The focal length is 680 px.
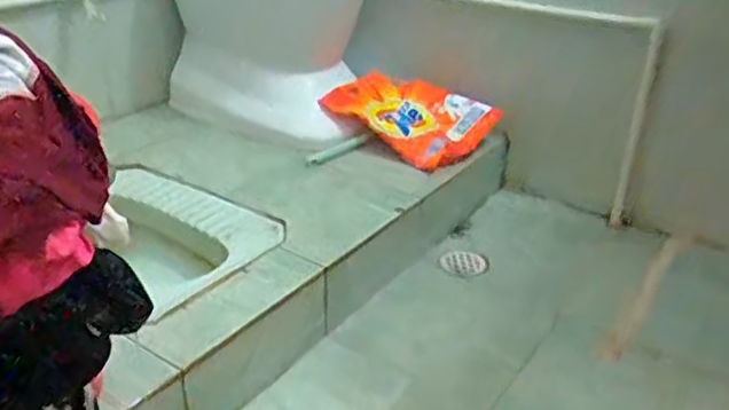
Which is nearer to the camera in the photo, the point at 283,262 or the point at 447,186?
the point at 283,262

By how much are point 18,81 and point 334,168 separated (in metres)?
0.834

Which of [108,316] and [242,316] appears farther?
[242,316]

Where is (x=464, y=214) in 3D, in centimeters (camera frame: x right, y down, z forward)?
(19.4, 1.9, 130.8)

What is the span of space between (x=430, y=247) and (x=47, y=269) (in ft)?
2.749

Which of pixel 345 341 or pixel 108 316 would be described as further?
pixel 345 341

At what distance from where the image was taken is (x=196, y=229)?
45.75 inches

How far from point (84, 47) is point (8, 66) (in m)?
0.947

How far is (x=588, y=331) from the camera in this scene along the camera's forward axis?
1.128 metres

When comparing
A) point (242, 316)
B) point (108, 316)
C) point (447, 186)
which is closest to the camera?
point (108, 316)

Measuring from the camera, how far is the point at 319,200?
1330 millimetres

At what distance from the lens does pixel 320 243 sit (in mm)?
1382

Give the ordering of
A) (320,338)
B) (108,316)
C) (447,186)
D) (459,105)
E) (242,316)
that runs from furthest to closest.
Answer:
(459,105)
(447,186)
(320,338)
(242,316)
(108,316)

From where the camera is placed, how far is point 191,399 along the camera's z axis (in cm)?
89.9

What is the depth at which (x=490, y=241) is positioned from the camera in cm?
133.1

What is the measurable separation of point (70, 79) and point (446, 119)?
79.2 cm

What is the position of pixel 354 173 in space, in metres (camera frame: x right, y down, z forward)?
(-0.019, -0.060, 1.296)

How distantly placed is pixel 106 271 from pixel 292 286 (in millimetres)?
474

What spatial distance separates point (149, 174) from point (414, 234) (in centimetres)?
50.9

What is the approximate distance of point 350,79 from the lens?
1.479m

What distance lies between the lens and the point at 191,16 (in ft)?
5.348

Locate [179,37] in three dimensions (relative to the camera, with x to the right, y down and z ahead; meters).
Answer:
(-0.427, -0.387, 1.561)

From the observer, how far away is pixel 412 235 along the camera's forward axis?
1215mm
